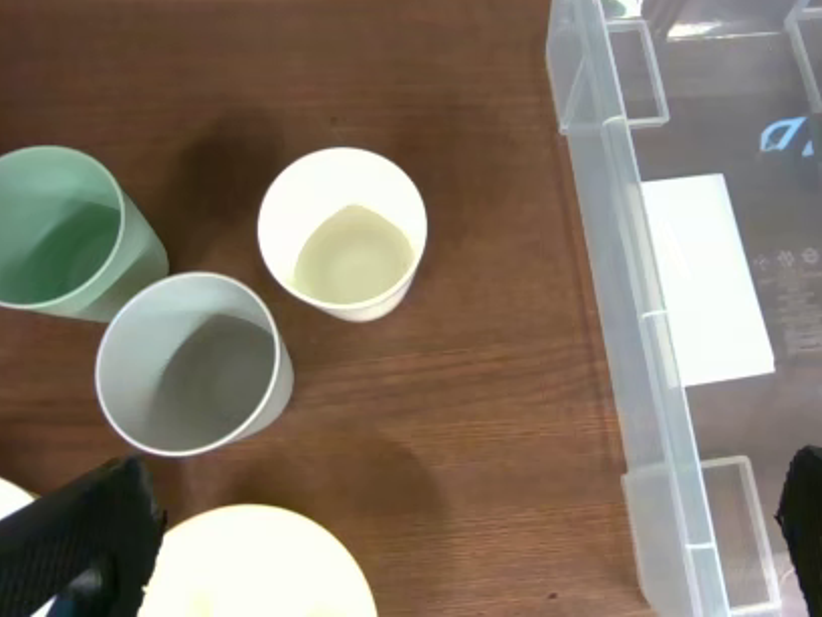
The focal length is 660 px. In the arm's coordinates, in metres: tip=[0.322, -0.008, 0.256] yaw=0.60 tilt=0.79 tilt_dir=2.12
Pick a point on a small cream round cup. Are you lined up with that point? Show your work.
Small cream round cup: pixel (343, 236)
Where the gripper would land if lowered straight down: (450, 481)
Offset right in the image ≈ -0.064 m
Offset up in the image ≈ 0.131 m
Image right, in the arm's axes = (cos(yaw), sin(yaw)) = (cos(0.60), sin(0.60)) = (0.825, 0.565)
Image up, in the arm's axes = (-sin(yaw), cos(yaw)) = (-0.565, 0.825)
Move = offset right * image right + offset up * image up = -0.064 * (0.825, 0.565) + 0.131 * (-0.565, 0.825) = (-0.127, 0.072) m
Goal = tip + move = (0.322, -0.008) + (-0.127, 0.072) = (0.195, 0.064) m
Distance to move = sqrt((-0.127)^2 + 0.072^2) = 0.146 m
Lined up (within 0.02 m)? 0.146 >= 0.02, so no
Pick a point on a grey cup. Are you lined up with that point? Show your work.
Grey cup: pixel (194, 365)
Where the gripper would land if lowered straight down: (450, 481)
Offset right in the image ≈ -0.137 m
Offset up in the image ≈ 0.056 m
Image right, in the arm's axes = (cos(yaw), sin(yaw)) = (cos(0.60), sin(0.60)) = (0.825, 0.565)
Image up, in the arm's axes = (-sin(yaw), cos(yaw)) = (-0.565, 0.825)
Move = offset right * image right + offset up * image up = -0.137 * (0.825, 0.565) + 0.056 * (-0.565, 0.825) = (-0.145, -0.031) m
Goal = tip + move = (0.322, -0.008) + (-0.145, -0.031) = (0.177, -0.039) m
Distance to move = sqrt((-0.145)^2 + (-0.031)^2) = 0.148 m
Lined up (within 0.02 m)? 0.148 >= 0.02, so no
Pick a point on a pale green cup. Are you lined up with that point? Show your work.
Pale green cup: pixel (53, 236)
Where the gripper would land if lowered straight down: (450, 481)
Offset right in the image ≈ -0.216 m
Offset up in the image ≈ 0.120 m
Image right, in the arm's axes = (cos(yaw), sin(yaw)) = (cos(0.60), sin(0.60)) = (0.825, 0.565)
Image up, in the arm's axes = (-sin(yaw), cos(yaw)) = (-0.565, 0.825)
Move = offset right * image right + offset up * image up = -0.216 * (0.825, 0.565) + 0.120 * (-0.565, 0.825) = (-0.246, -0.023) m
Goal = tip + move = (0.322, -0.008) + (-0.246, -0.023) = (0.076, -0.031) m
Distance to move = sqrt((-0.246)^2 + (-0.023)^2) = 0.247 m
Lined up (within 0.02 m)? 0.247 >= 0.02, so no
